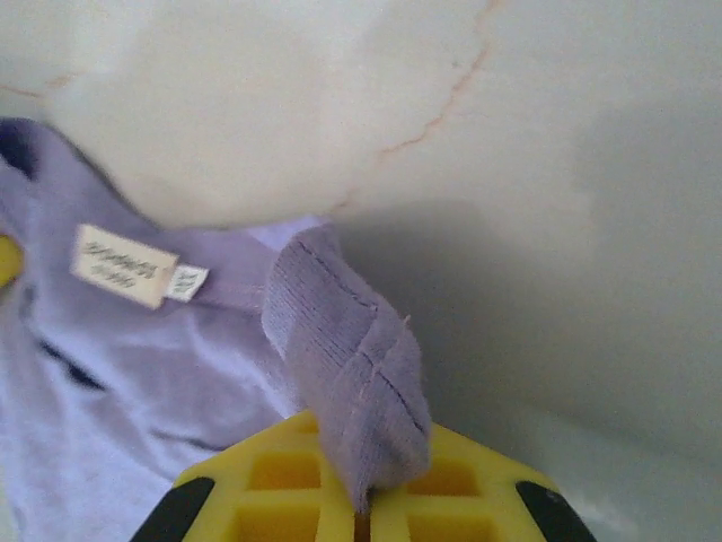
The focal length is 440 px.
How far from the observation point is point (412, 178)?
10.4 centimetres

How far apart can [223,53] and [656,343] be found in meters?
0.129

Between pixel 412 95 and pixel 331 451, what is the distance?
0.076m

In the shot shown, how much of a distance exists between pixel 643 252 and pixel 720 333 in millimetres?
19

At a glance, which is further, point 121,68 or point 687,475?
point 121,68

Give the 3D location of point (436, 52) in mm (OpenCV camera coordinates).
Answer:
(17, -47, 95)

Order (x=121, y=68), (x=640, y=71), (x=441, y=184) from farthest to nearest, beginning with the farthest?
(x=121, y=68)
(x=441, y=184)
(x=640, y=71)

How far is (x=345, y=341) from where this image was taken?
70mm

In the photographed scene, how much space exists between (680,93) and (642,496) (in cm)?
7.9

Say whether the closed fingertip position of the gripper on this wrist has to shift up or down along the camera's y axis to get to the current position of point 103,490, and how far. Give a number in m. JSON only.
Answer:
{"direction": "down", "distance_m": 0.052}

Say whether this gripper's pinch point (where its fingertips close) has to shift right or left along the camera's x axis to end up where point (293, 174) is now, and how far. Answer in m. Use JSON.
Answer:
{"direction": "left", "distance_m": 0.019}

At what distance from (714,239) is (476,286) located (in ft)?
0.143

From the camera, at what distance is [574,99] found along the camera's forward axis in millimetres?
84

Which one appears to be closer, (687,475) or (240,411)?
(687,475)

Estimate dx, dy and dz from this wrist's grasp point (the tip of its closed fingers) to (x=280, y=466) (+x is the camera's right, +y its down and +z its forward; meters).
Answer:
(-0.014, -0.002, -0.022)

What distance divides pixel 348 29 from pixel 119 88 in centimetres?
9.4

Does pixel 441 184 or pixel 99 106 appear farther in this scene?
pixel 99 106

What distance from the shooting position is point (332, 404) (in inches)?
2.64

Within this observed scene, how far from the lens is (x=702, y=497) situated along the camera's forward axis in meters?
0.085

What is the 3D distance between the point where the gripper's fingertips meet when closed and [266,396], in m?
0.042

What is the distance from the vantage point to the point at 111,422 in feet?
0.511

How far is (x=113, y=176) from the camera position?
16.4 centimetres

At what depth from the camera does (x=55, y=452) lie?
186 mm

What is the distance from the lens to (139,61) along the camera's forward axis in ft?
0.474

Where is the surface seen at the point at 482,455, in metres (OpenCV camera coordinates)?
(0.020, 0.030, 0.071)

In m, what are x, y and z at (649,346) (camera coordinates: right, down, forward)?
(0.056, 0.014, 0.085)

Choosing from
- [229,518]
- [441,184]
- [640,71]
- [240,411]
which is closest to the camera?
[229,518]
